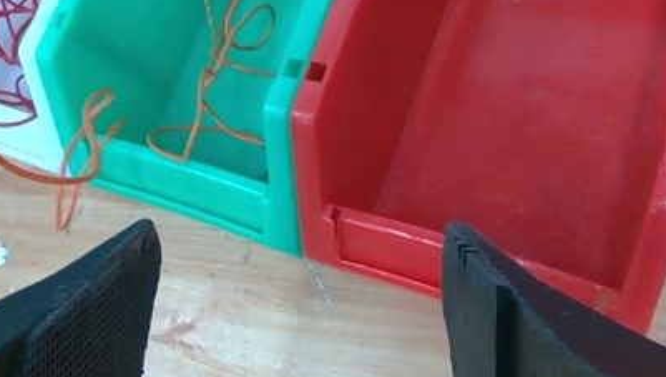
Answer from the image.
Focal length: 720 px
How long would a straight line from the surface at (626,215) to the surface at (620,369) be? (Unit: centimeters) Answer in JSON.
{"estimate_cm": 20.3}
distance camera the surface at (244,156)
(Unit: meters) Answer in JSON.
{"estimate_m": 0.325}
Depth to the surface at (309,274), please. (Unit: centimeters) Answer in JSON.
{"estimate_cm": 30.4}
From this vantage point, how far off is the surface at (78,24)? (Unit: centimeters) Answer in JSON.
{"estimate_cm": 28.9}
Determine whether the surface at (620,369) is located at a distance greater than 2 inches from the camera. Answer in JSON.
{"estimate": true}
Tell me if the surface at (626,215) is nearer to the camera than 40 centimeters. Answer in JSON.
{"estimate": true}
